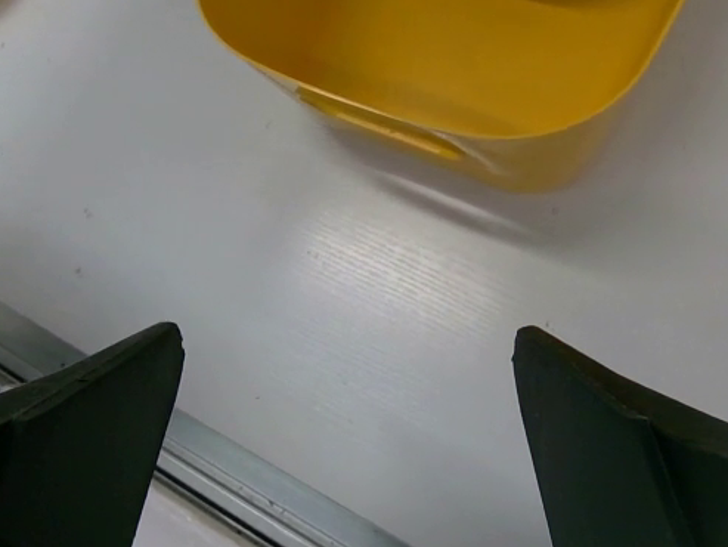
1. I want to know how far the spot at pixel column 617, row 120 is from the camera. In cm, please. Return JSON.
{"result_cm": 31.2}
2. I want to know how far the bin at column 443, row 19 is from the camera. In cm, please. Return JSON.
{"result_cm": 34.8}
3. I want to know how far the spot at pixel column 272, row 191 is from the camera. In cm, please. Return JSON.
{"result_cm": 36.2}
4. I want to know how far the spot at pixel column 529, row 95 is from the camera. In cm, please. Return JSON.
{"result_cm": 32.6}
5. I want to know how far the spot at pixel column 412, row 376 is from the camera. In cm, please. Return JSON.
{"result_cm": 31.9}
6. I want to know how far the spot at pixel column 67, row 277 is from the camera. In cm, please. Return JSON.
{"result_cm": 39.4}
